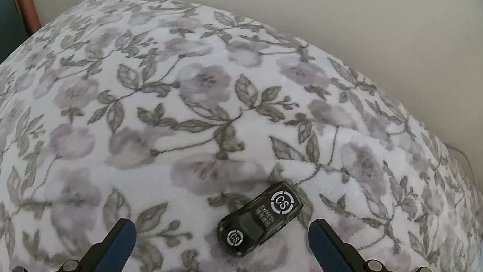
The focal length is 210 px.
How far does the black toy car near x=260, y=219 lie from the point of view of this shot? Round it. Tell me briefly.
In camera coordinates, the black toy car near x=260, y=219 has a depth of 15 cm.

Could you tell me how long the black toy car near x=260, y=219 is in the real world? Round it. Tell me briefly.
The overall length of the black toy car near x=260, y=219 works out to 7 cm.

